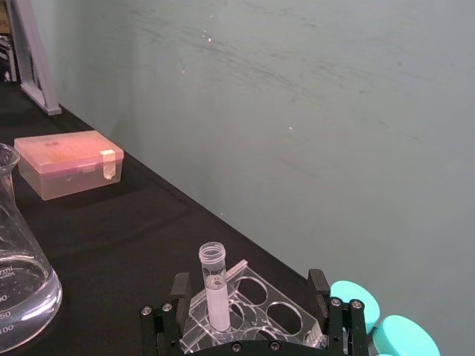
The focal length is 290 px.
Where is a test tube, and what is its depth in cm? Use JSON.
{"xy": [212, 285], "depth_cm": 20.5}
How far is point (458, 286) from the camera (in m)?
0.59
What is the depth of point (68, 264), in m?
0.31
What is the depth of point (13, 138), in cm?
48.5
